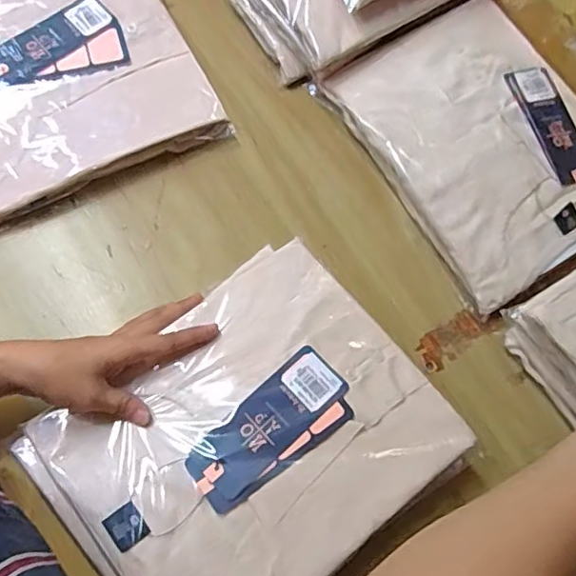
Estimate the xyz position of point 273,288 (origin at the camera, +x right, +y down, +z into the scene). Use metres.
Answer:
(-0.013, 0.002, 0.458)

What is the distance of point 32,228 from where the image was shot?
48.2cm

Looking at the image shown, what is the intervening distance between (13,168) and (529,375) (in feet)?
1.54

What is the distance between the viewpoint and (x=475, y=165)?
1.802ft

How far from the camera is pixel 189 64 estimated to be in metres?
0.53

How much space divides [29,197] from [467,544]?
404 mm

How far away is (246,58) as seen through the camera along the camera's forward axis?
1.887ft

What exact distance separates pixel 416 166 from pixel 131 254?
0.851 ft

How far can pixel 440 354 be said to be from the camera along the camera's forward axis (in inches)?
20.27

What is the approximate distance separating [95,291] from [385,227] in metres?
0.26

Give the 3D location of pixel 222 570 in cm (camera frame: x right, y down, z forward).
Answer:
(-4.4, 18.8, 37.8)

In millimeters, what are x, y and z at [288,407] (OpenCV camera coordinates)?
(-1, 86, 420)

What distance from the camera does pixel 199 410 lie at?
0.41 meters

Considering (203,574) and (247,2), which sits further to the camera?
(247,2)

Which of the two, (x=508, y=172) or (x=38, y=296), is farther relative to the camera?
(x=508, y=172)

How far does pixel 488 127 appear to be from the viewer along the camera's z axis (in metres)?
0.56

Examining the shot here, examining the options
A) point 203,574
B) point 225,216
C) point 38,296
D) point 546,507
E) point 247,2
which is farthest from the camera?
point 247,2

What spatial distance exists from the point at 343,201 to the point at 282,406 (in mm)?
219

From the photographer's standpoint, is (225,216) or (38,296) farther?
(225,216)

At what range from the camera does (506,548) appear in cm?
31.3

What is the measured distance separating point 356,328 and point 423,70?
266mm

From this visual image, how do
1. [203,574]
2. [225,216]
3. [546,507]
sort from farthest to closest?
[225,216], [203,574], [546,507]

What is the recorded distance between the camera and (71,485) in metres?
0.39
